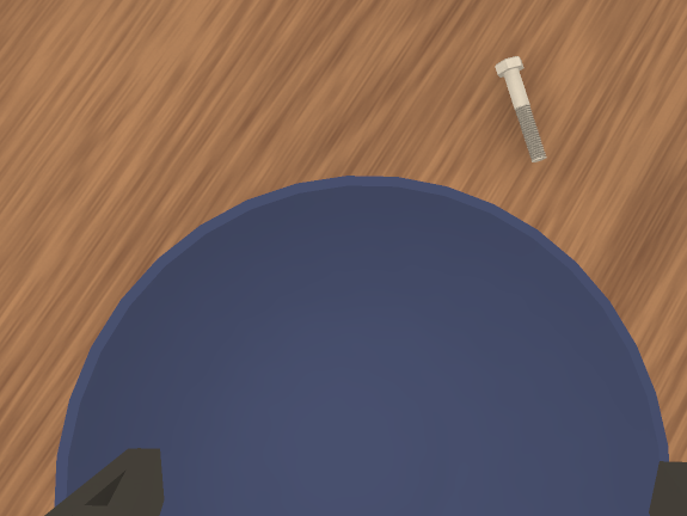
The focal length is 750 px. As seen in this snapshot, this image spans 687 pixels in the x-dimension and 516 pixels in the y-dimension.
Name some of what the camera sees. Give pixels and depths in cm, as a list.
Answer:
- bolt (521, 105): 28.2 cm
- bowl (375, 397): 26.4 cm

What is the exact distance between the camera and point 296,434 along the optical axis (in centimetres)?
25.9

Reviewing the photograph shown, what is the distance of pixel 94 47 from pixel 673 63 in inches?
8.78

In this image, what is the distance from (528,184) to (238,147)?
11.0 cm

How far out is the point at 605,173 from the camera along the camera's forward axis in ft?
0.950

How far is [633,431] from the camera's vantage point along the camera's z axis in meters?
0.226

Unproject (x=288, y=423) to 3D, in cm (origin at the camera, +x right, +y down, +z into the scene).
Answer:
(-1.9, 5.7, 25.9)

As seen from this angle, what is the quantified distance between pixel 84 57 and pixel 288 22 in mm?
76

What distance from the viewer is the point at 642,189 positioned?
0.290m

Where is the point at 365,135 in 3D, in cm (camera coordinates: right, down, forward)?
(0.8, -4.6, 28.1)

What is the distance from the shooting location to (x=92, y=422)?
209 mm

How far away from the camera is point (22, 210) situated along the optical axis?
263 millimetres

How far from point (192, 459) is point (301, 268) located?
7.2 centimetres

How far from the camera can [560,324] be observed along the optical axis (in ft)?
0.782

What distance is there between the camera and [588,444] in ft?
0.789
